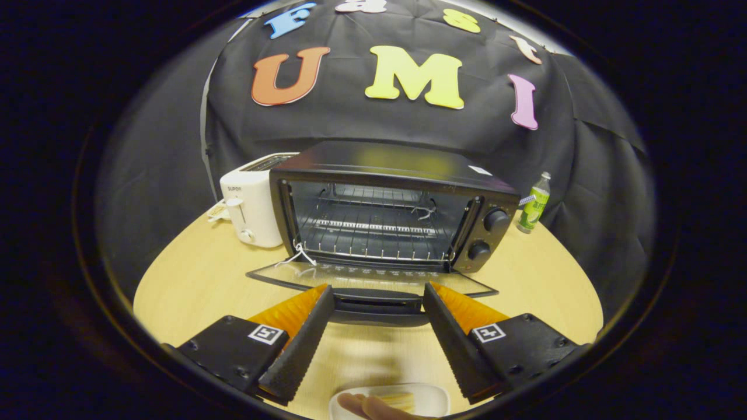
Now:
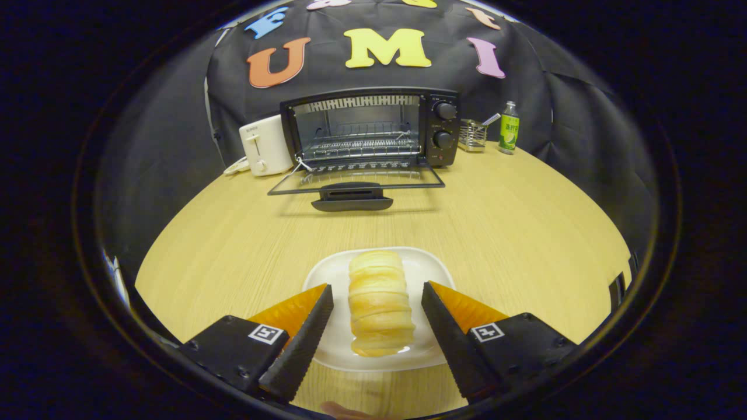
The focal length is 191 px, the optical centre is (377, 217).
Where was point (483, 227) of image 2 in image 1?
hidden
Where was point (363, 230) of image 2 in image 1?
[384, 348]
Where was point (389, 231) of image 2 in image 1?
[405, 350]
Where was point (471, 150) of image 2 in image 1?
hidden
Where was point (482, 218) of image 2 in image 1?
hidden
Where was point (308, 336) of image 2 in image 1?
on the gripper
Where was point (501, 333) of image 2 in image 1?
on the gripper
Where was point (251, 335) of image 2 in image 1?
on the gripper
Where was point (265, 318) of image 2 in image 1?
on the gripper
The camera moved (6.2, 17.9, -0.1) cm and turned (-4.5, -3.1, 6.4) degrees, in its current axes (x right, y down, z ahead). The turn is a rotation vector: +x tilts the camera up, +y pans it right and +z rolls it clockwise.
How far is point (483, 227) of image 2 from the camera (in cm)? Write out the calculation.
Same point in image 1: hidden, so can't triangulate
Estimated depth ≈ 22.0 cm
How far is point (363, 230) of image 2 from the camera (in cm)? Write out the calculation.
Same point in image 1: (384, 348)
Lens distortion: too large to triangulate
Estimated depth ≈ 22.9 cm
